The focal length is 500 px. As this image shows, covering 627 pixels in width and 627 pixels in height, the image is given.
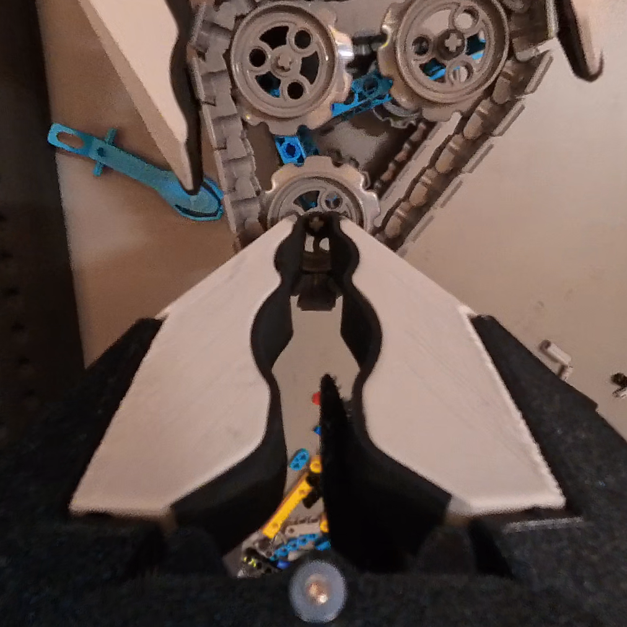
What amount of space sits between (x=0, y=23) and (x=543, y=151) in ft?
0.959

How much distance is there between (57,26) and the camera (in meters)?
0.258

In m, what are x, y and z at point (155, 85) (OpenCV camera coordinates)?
(-0.040, -0.058, 0.122)

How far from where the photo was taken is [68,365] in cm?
31.3

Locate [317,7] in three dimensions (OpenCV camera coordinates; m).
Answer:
(0.001, -0.087, 0.133)

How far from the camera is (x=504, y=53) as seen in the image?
12.9 centimetres

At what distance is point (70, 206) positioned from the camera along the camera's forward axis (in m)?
0.291

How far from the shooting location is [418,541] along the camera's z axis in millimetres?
73

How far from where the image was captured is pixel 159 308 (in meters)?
0.311

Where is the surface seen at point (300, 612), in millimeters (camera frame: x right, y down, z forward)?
(-1, 30, 54)

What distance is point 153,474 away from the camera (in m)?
0.070

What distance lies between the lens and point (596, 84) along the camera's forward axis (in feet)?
0.829

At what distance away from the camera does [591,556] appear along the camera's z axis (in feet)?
0.198
